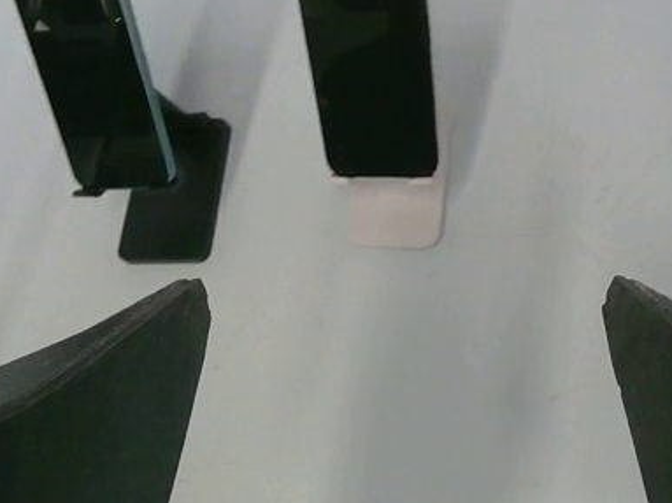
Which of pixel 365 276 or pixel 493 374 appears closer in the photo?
pixel 493 374

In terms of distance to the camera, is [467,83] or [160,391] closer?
[160,391]

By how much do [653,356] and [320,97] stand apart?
31.6 cm

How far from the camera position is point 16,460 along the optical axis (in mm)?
84

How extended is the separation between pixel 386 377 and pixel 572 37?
276 millimetres

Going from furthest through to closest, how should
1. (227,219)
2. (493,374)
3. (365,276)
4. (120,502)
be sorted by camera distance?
(227,219) > (365,276) > (493,374) > (120,502)

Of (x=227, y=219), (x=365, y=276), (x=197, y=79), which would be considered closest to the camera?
(x=365, y=276)

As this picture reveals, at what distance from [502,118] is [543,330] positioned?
15.4 cm

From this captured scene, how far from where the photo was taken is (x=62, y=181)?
1.845 feet

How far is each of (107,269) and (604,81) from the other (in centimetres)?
38.1

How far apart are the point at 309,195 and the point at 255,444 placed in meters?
0.171

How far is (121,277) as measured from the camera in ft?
1.689

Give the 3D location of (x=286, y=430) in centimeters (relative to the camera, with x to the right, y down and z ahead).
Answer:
(-2.9, 11.1, 44.0)

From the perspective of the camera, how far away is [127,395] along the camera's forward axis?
0.112 meters

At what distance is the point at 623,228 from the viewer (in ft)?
1.375

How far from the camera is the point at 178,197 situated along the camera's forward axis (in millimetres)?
517

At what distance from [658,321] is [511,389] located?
307mm

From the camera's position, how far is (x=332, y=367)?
445mm

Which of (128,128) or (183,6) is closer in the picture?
(128,128)

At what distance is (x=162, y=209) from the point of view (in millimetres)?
517

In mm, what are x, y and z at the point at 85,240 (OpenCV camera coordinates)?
(-186, -9, 536)

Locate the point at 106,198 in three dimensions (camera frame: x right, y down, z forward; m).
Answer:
(-0.174, -0.041, 0.545)

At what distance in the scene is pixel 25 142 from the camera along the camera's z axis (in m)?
0.588
